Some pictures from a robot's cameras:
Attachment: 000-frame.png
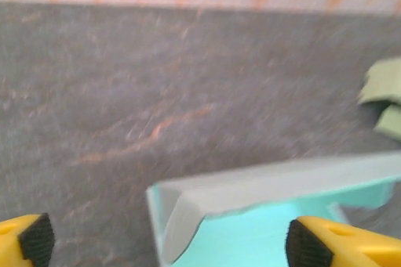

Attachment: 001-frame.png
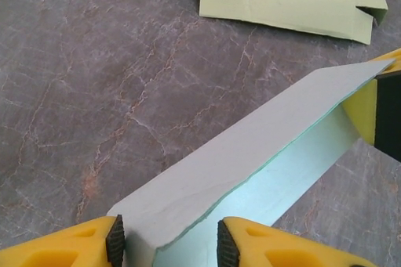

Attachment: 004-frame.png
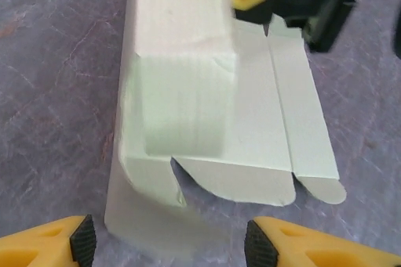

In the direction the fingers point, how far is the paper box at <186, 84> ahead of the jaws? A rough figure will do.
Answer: 33 millimetres
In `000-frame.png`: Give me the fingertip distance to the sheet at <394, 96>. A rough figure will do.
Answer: 413 millimetres
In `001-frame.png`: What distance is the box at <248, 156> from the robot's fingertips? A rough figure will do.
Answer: 38 millimetres
